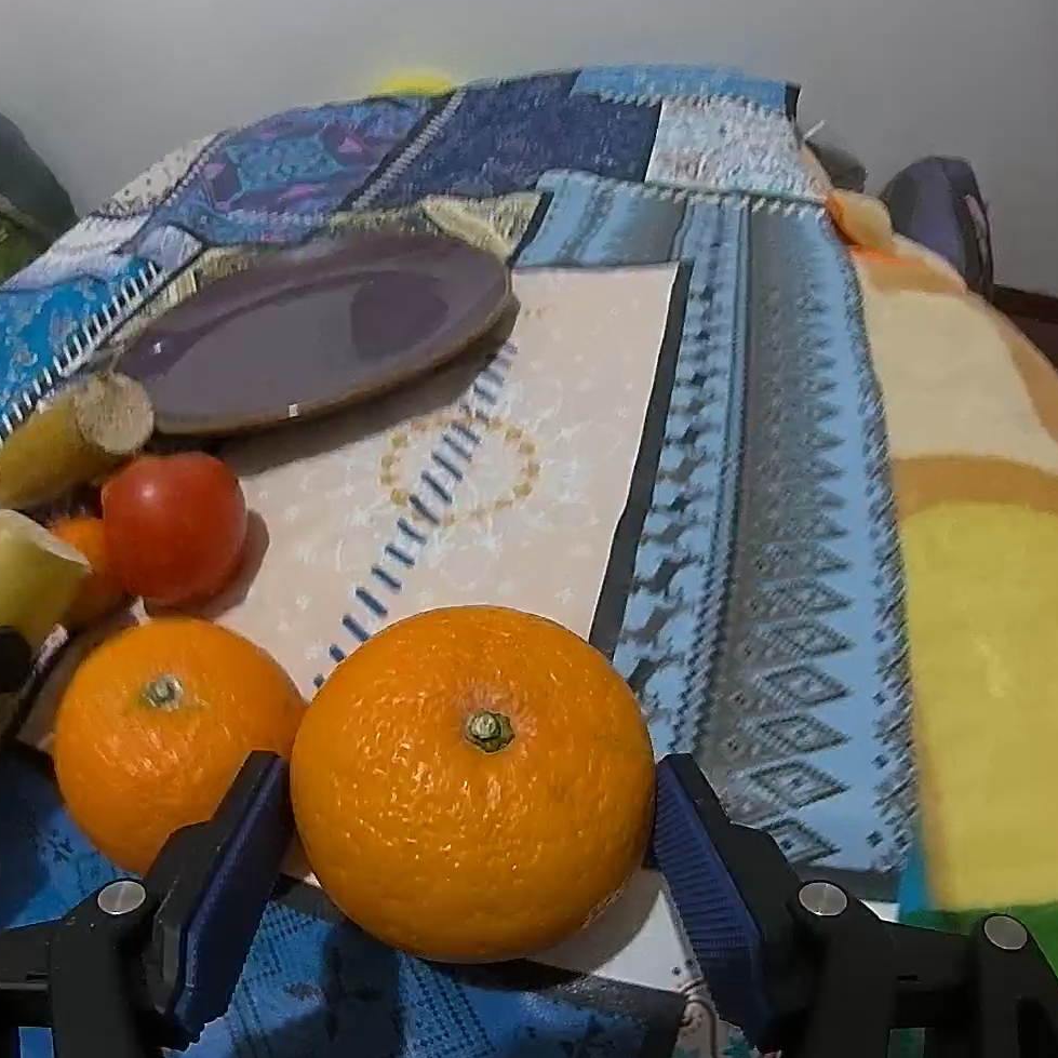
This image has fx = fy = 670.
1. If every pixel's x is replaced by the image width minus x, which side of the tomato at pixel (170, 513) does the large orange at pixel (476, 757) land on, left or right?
left
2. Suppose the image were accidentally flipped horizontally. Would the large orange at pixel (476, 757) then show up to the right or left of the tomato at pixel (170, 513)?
left
